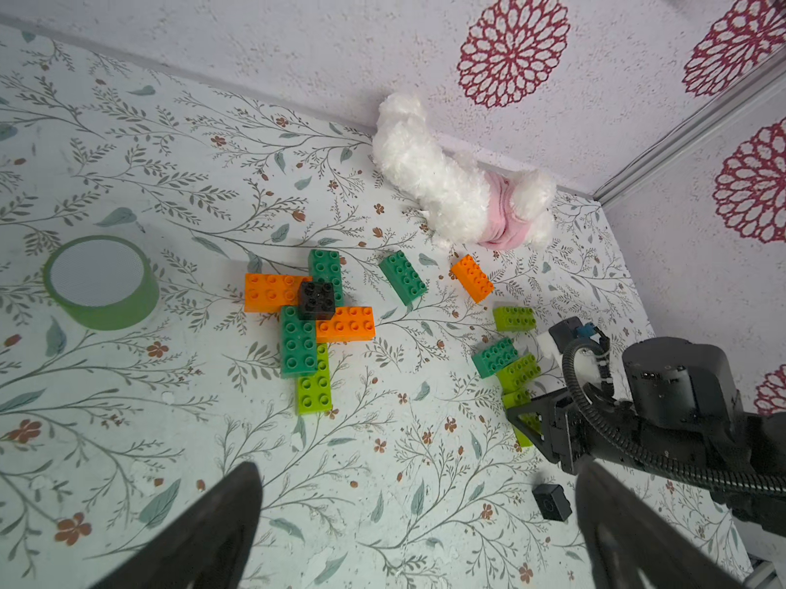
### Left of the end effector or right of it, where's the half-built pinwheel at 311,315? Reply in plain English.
From what I can see, left.

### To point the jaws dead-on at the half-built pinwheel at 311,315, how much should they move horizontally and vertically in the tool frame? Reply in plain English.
The gripper should go 11.1 cm to the left and 8.0 cm down.

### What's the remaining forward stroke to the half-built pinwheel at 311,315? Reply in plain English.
Approximately 21.9 cm.

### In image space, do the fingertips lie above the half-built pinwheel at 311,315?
No.

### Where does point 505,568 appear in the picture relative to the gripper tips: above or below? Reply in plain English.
Point 505,568 appears below the gripper tips in the picture.

